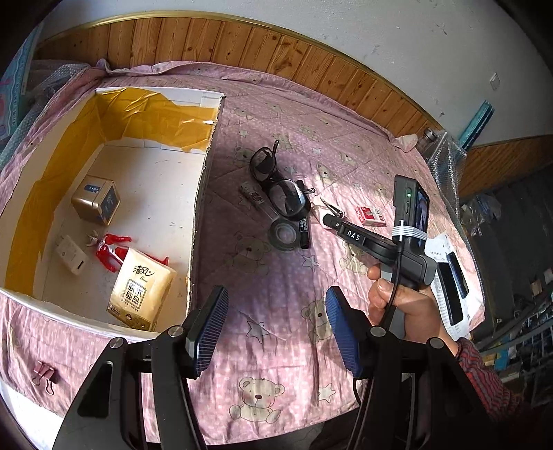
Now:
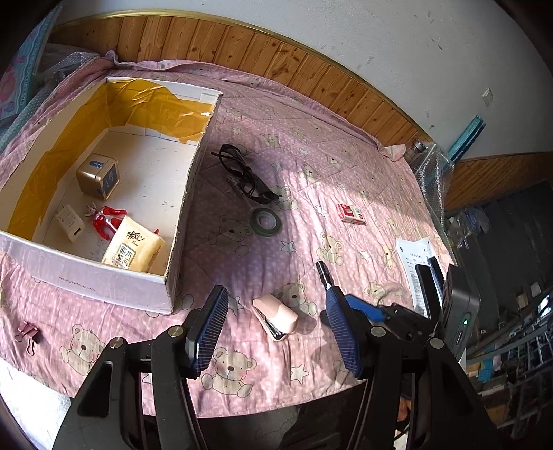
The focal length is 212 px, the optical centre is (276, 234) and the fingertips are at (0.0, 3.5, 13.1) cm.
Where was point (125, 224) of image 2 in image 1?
[131, 258]
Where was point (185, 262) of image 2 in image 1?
[201, 289]
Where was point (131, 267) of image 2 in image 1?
[143, 305]
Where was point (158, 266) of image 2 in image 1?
[172, 298]
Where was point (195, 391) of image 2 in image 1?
[224, 422]
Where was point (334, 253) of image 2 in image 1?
[357, 262]
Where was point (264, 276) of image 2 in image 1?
[288, 296]
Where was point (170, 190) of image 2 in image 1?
[177, 208]
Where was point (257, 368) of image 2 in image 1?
[285, 393]
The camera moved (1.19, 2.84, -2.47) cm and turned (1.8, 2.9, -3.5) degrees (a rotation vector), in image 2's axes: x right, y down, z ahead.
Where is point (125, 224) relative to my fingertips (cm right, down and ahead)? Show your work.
Same point in image 1: (131, 258)
Lens distortion: too large to triangulate
Estimated depth ≈ 17.9 cm
Right of the camera ≈ -15.5 cm
Down from the camera ≈ -1.0 cm
Offset = (right, down, depth) − fingertips = (-15.5, -1.0, 17.9) − (0.0, 3.5, 13.1) = (-15.5, -4.5, 4.8) cm
Would closing now pinch that exact spot? no
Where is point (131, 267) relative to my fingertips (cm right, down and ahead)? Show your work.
Same point in image 1: (143, 305)
Lens distortion: too large to triangulate
Estimated depth ≈ 17.2 cm
Right of the camera ≈ -14.2 cm
Down from the camera ≈ 3.2 cm
Offset = (right, down, depth) − fingertips = (-14.2, 3.2, 17.2) − (0.0, 3.5, 13.1) = (-14.2, -0.3, 4.1) cm
Would closing now pinch that exact spot? no
